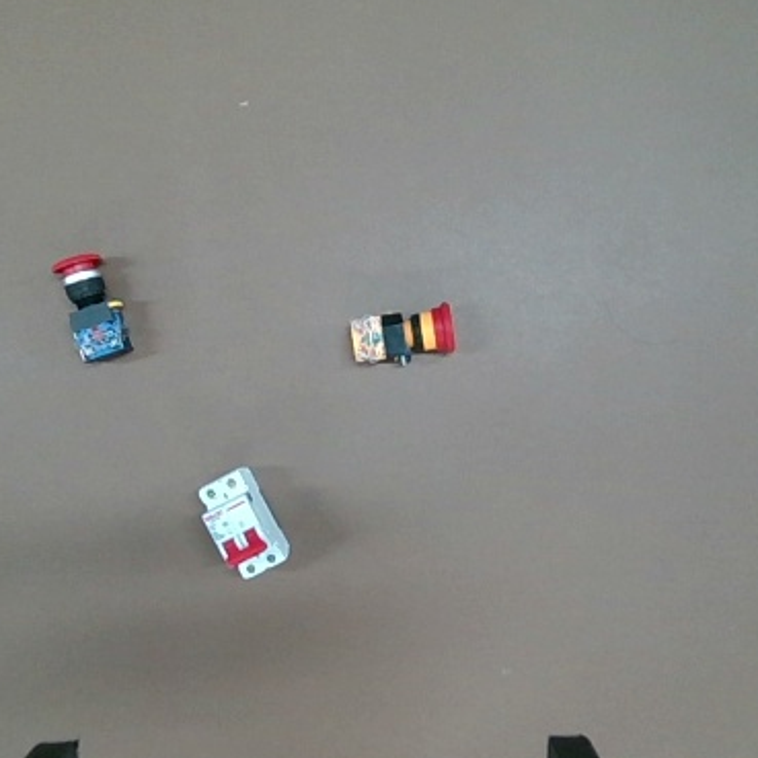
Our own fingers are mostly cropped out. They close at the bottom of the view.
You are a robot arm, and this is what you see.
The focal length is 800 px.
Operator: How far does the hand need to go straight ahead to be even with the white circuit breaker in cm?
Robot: 41.2
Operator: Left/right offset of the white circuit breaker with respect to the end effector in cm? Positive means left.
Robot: 7.5
